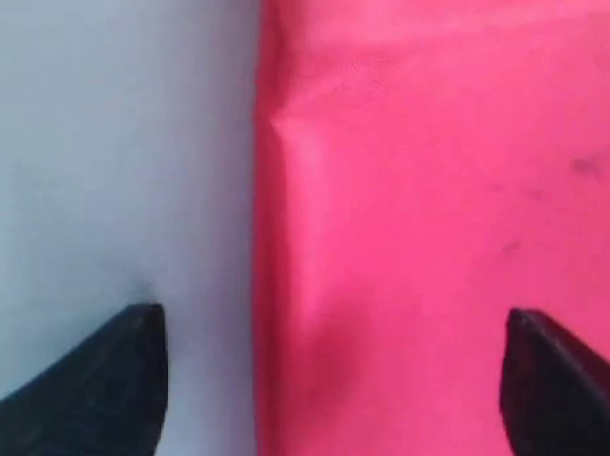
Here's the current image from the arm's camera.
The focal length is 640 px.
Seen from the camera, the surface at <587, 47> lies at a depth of 15 centimeters.
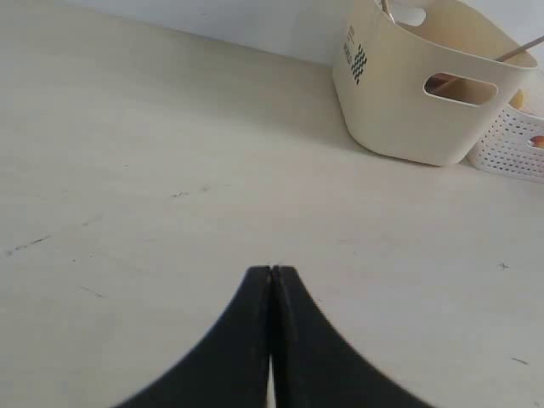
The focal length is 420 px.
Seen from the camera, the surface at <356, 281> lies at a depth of 34 centimeters.
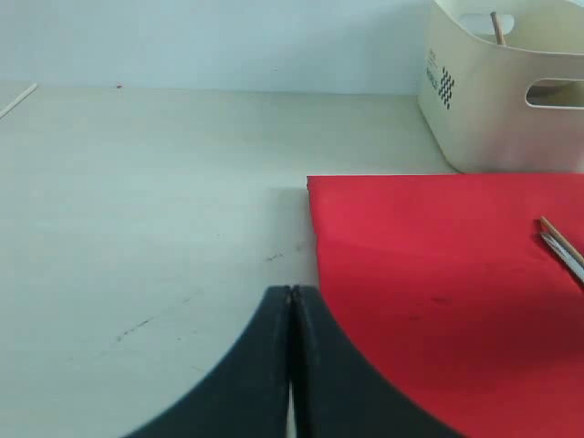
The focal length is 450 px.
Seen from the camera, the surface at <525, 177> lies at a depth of 47 centimeters.
